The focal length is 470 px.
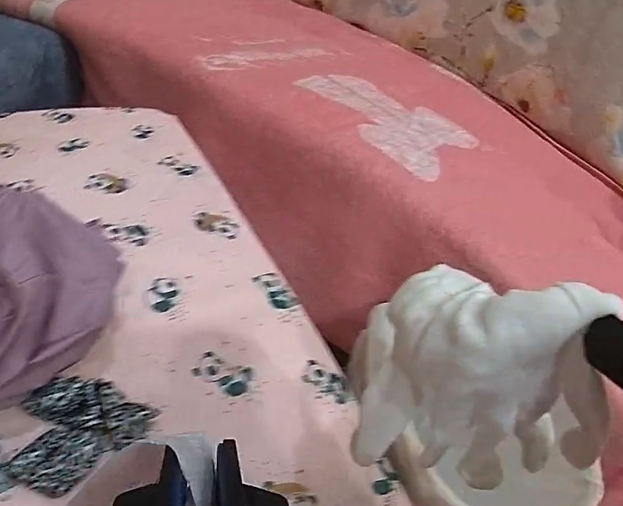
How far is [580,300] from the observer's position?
0.139 meters

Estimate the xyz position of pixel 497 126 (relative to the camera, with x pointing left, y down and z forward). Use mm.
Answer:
(-356, -245, 812)

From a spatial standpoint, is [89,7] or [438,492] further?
[89,7]

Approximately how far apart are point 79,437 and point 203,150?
0.439m

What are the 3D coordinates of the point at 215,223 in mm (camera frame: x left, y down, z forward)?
(77, -25, 373)

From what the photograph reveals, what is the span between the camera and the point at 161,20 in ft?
2.045

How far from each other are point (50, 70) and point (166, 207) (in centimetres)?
48.2

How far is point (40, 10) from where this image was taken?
0.629m

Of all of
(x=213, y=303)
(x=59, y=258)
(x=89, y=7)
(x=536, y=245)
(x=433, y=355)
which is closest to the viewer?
(x=433, y=355)

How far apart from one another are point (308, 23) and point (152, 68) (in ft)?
1.427

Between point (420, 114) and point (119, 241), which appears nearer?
point (119, 241)

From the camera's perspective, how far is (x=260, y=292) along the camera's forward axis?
33.3 centimetres

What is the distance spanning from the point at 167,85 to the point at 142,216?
289mm

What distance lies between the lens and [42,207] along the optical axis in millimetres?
204

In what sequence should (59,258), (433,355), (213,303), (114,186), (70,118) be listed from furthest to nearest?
(70,118)
(114,186)
(213,303)
(59,258)
(433,355)

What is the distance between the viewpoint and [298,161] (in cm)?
50.8

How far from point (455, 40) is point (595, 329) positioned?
3.301 ft

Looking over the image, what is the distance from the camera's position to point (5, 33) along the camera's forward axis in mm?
592

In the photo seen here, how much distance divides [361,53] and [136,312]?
2.364ft

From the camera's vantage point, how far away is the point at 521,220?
54.1 centimetres

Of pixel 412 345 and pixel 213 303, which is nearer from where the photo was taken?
pixel 412 345

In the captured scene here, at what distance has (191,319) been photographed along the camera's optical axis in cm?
29.2

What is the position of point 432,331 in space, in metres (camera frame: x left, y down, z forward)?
(-0.042, 0.025, 0.156)
